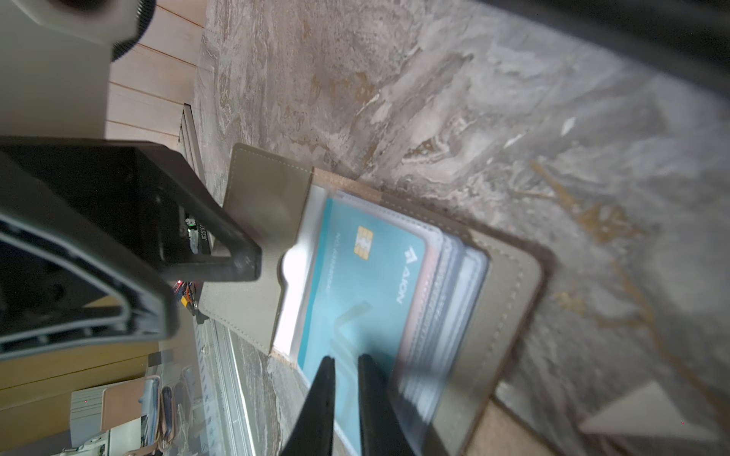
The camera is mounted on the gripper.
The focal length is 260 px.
The depth of the surface at (x=343, y=116) is 13 cm.
The distance between the camera and the surface at (x=445, y=287) comes out to 8 cm.
The distance between the lens and the surface at (x=402, y=34) is 10 cm.
The surface at (x=329, y=80) has a depth from the camera of 14 cm.
The distance between the camera and the surface at (x=372, y=132) comes out to 11 cm.
Between the surface at (x=381, y=72) and the surface at (x=208, y=348), the nearer to the camera turns out to be the surface at (x=381, y=72).
The actual distance between the surface at (x=343, y=116) and the surface at (x=208, y=348) is close to 30 cm.
